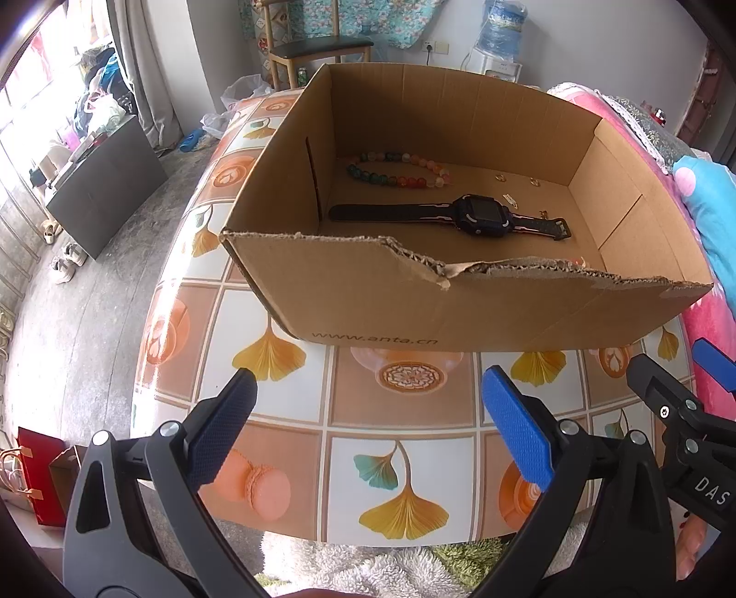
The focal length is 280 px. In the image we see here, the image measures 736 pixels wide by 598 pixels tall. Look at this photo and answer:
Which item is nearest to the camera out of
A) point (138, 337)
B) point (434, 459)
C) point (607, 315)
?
point (607, 315)

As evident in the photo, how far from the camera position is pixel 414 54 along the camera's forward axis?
1273 mm

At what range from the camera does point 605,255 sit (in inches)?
8.62

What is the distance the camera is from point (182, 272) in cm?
21.4

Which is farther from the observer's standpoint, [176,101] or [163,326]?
[176,101]

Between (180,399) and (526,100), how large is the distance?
39.9cm

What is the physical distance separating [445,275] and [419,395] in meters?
0.11

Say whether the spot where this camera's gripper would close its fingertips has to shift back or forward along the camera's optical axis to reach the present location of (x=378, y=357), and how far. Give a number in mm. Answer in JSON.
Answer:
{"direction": "forward", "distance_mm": 53}

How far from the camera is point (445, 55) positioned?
126.6 cm

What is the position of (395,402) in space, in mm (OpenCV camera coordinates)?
(16, 69, 169)

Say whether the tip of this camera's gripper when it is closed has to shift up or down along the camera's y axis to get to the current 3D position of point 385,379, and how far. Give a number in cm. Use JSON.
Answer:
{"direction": "down", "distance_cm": 2.1}

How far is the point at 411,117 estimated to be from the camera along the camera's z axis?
0.24 meters

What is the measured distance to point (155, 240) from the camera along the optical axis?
0.84 meters

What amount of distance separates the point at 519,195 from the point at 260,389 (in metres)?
0.30

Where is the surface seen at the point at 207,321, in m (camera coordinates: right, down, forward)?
(-0.126, 0.022, 0.192)

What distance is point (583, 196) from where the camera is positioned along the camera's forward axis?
9.82 inches

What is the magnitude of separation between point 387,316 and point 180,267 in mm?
204

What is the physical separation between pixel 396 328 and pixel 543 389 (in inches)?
4.84

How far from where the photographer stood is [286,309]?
138 millimetres

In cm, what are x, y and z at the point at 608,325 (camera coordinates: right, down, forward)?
(15.3, 2.1, 13.3)

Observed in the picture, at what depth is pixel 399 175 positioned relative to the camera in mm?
268

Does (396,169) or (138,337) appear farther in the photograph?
(138,337)

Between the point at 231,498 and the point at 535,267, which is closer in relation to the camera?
the point at 535,267

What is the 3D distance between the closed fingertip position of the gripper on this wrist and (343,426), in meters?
0.06

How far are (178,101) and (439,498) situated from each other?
1.81 meters

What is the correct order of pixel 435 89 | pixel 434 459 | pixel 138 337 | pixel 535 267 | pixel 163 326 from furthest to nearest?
pixel 138 337 → pixel 435 89 → pixel 163 326 → pixel 434 459 → pixel 535 267

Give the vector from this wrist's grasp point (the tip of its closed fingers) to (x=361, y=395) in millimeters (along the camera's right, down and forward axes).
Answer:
(-6, 30, 40)
